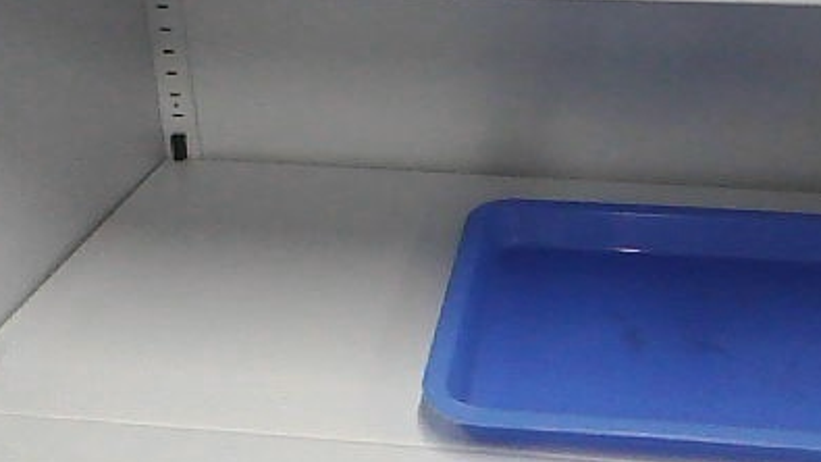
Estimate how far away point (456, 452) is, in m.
0.58
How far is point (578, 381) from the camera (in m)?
0.63
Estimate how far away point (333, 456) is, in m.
0.58
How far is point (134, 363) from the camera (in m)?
0.66
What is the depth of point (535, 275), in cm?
74.1
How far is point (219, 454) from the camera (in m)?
0.57
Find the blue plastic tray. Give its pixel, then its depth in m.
(749, 329), 0.678 m
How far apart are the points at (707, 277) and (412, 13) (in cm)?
33.6
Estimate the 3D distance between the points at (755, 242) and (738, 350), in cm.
12.8
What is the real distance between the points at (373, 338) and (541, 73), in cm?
30.8
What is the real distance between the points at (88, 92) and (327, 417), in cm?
34.9
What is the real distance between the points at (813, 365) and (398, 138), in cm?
42.6
